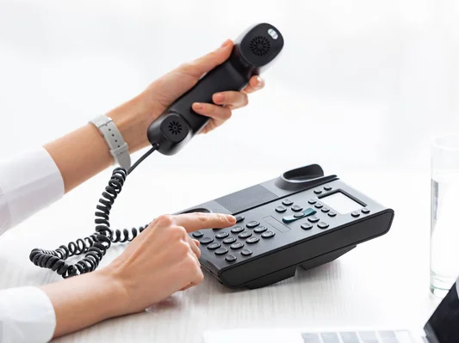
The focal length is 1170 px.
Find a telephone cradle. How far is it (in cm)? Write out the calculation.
Position in the image: (288, 228)
Edge pixels: (201, 250), (391, 209)
Size in the image = √((391 − 201)² + (250 − 209)²) = 194 px
Real size ≈ 18.5 cm
Depth = focal length × real size ÷ size in the image = 1170 × 18.5 ÷ 194 = 111.6 cm
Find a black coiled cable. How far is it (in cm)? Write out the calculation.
Position in the image: (96, 238)
Edge pixels: (58, 272), (157, 147)
Size in the image = √((157 − 58)² + (272 − 147)²) = 159 px
Real size ≈ 16.2 cm
Depth = focal length × real size ÷ size in the image = 1170 × 16.2 ÷ 159 = 119.2 cm
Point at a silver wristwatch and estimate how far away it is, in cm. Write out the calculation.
Position in the image: (113, 140)
Edge pixels: (99, 115), (128, 168)
Size in the image = √((128 − 99)² + (168 − 115)²) = 60 px
Real size ≈ 6.9 cm
Depth = focal length × real size ÷ size in the image = 1170 × 6.9 ÷ 60 = 134.6 cm
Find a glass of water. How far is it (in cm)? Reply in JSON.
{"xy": [458, 205], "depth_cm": 107.1}
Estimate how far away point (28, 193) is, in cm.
126.2
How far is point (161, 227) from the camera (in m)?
1.07
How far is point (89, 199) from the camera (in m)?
1.36
